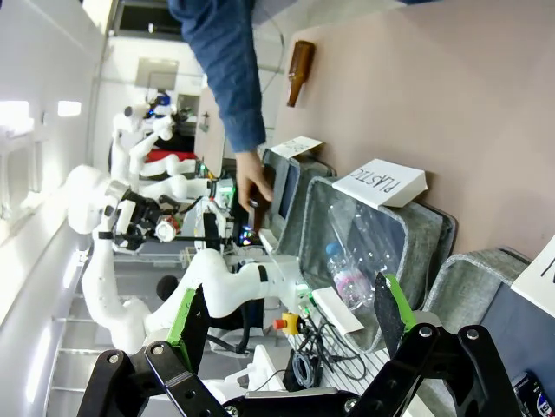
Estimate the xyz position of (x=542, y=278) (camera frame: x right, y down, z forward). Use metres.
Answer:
(0.245, 0.059, 0.214)

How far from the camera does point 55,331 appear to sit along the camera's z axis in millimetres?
3117

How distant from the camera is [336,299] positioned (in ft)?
1.88

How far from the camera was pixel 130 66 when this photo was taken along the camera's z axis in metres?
5.03

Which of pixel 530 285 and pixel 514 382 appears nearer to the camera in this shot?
pixel 530 285

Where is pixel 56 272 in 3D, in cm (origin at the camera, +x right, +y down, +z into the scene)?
(-293.9, 76.7, 343.2)

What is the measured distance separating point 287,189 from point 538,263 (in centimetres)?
71.8

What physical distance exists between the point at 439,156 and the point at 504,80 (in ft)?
0.52

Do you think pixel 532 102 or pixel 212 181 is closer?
pixel 532 102

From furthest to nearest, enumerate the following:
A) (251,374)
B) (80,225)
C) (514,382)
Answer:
(251,374), (80,225), (514,382)

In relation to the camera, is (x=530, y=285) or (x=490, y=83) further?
(x=490, y=83)

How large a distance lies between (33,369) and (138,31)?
18.922 feet

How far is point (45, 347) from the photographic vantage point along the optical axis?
8.989ft

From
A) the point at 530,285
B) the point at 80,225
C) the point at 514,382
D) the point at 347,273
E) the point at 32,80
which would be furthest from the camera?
the point at 32,80

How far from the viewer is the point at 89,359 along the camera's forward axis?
322.6 centimetres

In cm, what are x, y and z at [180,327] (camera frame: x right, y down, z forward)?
(-3.9, 4.5, 11.8)

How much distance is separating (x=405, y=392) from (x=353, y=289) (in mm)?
484

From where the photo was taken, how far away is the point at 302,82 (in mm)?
831

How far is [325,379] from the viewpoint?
0.95 m

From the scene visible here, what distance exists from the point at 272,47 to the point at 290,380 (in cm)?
222.8

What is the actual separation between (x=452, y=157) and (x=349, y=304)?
0.30 metres

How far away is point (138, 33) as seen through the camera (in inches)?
194.56

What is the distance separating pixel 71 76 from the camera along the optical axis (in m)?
3.50
